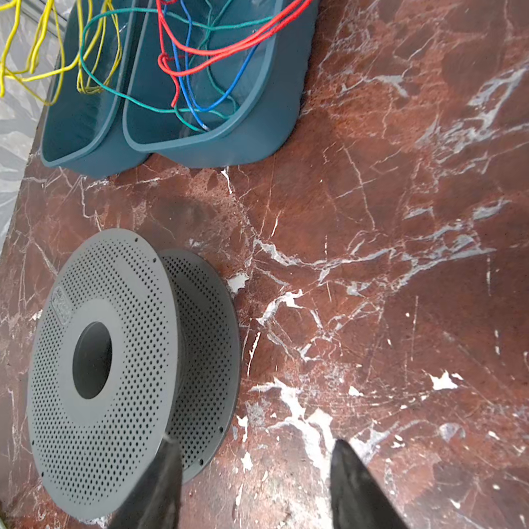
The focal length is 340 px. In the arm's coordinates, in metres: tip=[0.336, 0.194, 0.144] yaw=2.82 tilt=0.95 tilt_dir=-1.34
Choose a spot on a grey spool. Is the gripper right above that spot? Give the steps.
Grey spool: pixel (134, 369)
Where the gripper would land: (382, 410)
Offset right in the picture ≈ -0.143 m
Offset up in the picture ≈ 0.023 m
Picture right, in the arm's axes = (cos(yaw), sin(yaw)) = (cos(2.82), sin(2.82)) = (-0.949, 0.316)
Picture up, in the arm's axes = (-sin(yaw), cos(yaw)) = (-0.316, -0.949)
Move = offset right · picture right + offset up · picture up = -0.143 · (-0.949, 0.316) + 0.023 · (-0.316, -0.949) = (0.128, -0.067) m
New position = tip + move = (0.336, 0.194) + (0.128, -0.067) = (0.464, 0.127) m
Length of the move = √(0.128² + (-0.067)²) = 0.144 m
Lined up (within 0.02 m)? 0.144 ≥ 0.02, so no
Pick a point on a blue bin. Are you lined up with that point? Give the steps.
Blue bin: pixel (244, 138)
Where the gripper would land: (382, 410)
Offset right in the picture ≈ -0.063 m
Offset up in the picture ≈ 0.173 m
Picture right, in the arm's axes = (cos(yaw), sin(yaw)) = (cos(2.82), sin(2.82)) = (-0.949, 0.316)
Picture up, in the arm's axes = (-sin(yaw), cos(yaw)) = (-0.316, -0.949)
Move = offset right · picture right + offset up · picture up = -0.063 · (-0.949, 0.316) + 0.173 · (-0.316, -0.949) = (0.005, -0.184) m
New position = tip + move = (0.336, 0.194) + (0.005, -0.184) = (0.341, 0.010) m
Length of the move = √(0.005² + (-0.184)²) = 0.184 m
Lined up (within 0.02 m)? 0.184 ≥ 0.02, so no
